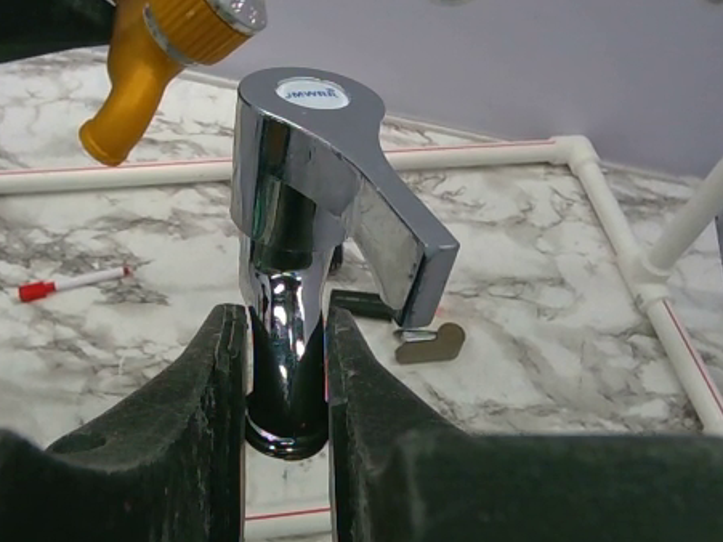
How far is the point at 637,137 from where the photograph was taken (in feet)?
2.502

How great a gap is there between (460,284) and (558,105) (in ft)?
0.858

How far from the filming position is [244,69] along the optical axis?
79.2 centimetres

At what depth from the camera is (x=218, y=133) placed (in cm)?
74.5

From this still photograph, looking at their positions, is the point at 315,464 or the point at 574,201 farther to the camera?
the point at 574,201

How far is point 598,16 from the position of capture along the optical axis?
64.8 centimetres

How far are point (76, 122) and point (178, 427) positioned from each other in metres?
0.754

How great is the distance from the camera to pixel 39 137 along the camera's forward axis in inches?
28.01

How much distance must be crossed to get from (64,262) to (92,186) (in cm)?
10.3

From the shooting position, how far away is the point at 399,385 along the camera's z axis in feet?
0.318

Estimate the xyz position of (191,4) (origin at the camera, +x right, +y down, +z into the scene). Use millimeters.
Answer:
(-57, -89, 201)

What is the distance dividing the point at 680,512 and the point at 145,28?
0.731 ft

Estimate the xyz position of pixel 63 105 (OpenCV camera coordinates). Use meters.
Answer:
(-0.371, -0.206, 0.746)

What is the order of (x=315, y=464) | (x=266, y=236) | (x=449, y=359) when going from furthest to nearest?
(x=449, y=359) > (x=315, y=464) > (x=266, y=236)

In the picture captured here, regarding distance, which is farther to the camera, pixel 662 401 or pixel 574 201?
pixel 574 201

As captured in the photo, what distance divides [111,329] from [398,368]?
0.273 m

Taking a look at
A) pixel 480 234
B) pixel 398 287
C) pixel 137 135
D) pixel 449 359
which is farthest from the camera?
pixel 480 234

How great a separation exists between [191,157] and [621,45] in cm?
48.7

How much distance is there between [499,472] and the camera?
3.4 centimetres

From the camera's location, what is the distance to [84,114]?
74.0cm

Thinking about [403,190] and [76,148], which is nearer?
[403,190]

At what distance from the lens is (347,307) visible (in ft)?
2.021

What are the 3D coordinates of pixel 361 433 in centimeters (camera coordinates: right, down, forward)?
(0.0, 2.0, 7.7)
